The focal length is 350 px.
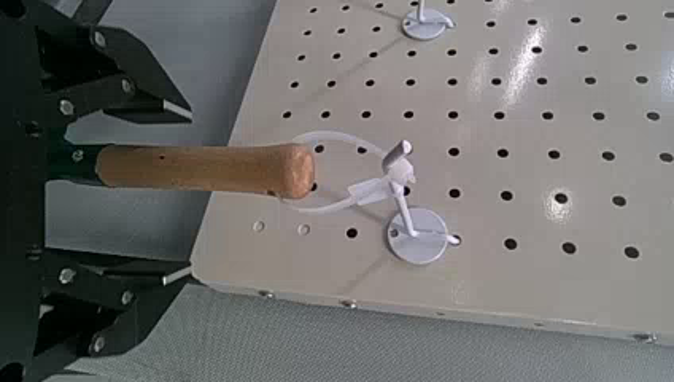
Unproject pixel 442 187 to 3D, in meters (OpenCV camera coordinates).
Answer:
(0.062, -0.004, 0.206)

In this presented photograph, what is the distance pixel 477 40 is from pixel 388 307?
202mm

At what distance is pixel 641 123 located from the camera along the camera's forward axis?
0.20 metres

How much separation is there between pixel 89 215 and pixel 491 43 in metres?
0.35

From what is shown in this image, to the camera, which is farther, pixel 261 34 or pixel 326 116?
pixel 261 34

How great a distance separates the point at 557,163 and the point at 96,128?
38.9cm

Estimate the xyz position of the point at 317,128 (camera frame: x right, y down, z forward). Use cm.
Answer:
(-1.5, -4.5, 24.0)

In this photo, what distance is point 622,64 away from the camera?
224 millimetres

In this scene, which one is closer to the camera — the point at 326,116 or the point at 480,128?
the point at 480,128

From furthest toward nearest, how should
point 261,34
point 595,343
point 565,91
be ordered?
1. point 261,34
2. point 565,91
3. point 595,343

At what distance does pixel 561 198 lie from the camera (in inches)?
7.53

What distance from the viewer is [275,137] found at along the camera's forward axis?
242 mm

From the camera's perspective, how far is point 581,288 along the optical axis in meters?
0.17

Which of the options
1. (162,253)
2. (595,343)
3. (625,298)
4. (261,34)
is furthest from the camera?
(261,34)

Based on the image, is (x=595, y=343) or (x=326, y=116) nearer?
(x=595, y=343)

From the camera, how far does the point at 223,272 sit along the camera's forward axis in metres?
0.20

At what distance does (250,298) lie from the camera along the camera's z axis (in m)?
0.23

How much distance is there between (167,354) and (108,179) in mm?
142

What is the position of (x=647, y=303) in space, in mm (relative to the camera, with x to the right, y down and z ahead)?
(148, 53, 163)

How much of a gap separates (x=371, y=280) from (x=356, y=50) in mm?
179

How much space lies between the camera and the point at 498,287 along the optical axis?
0.578 ft

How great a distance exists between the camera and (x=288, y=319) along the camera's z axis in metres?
0.22

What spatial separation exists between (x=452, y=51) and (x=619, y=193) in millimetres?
142
